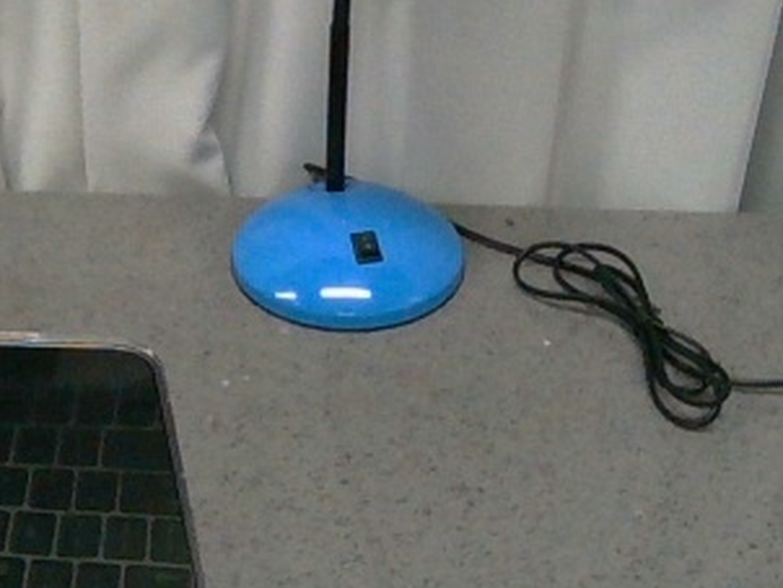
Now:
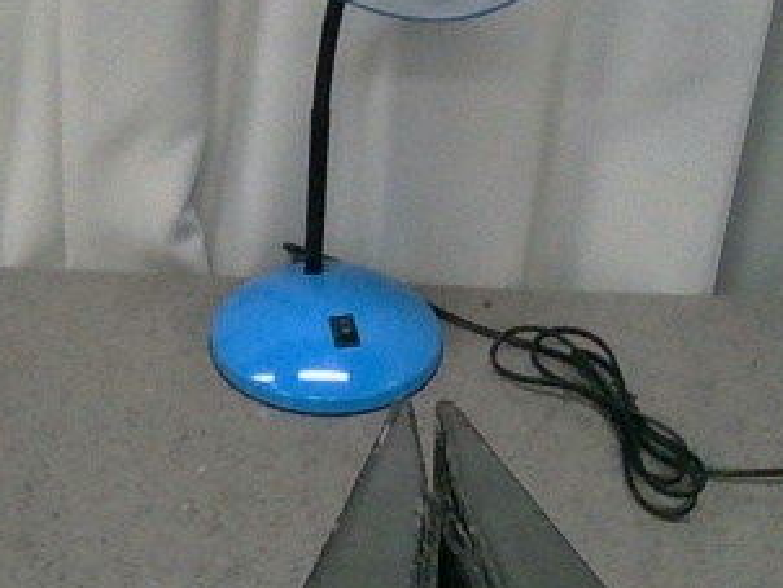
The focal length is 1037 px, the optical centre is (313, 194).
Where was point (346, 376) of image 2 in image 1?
[368, 293]
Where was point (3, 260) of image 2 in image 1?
[25, 183]
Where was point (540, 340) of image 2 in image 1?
[563, 256]
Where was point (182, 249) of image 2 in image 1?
[203, 171]
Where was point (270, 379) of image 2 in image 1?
[293, 296]
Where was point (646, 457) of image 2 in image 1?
[670, 369]
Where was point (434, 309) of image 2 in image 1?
[456, 227]
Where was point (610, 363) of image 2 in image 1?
[634, 279]
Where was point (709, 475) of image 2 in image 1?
[733, 386]
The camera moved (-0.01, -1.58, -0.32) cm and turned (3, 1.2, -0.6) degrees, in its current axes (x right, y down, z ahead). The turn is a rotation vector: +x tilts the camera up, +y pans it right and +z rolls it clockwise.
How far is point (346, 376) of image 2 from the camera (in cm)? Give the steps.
In image 1: (368, 293)
Lens distortion: small
Without the rotation = (368, 293) rotated by (-3, -1.2, 0.6) degrees = (345, 348)
Disparity in y = 348 - 376 = -28 px
Pixels from centre = 348 - 194 = 154 px
Depth = (focal length · move down - pixels from centre · move ahead) / disparity = (1037 · (-1.58) - 154 · (-0.32)) / (-28) = (-1638.46 - (-49.28)) / (-28) = -1589.18 / (-28) = 56.8 cm
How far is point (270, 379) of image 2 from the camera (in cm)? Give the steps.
In image 1: (293, 296)
Lens distortion: small
Without the rotation = (293, 296) rotated by (-3, -1.2, 0.6) degrees = (270, 351)
Disparity in y = 351 - 379 = -28 px
Pixels from centre = 351 - 194 = 157 px
Depth = (focal length · move down - pixels from centre · move ahead) / disparity = (1037 · (-1.58) - 157 · (-0.32)) / (-28) = (-1638.46 - (-50.24)) / (-28) = -1588.22 / (-28) = 56.7 cm
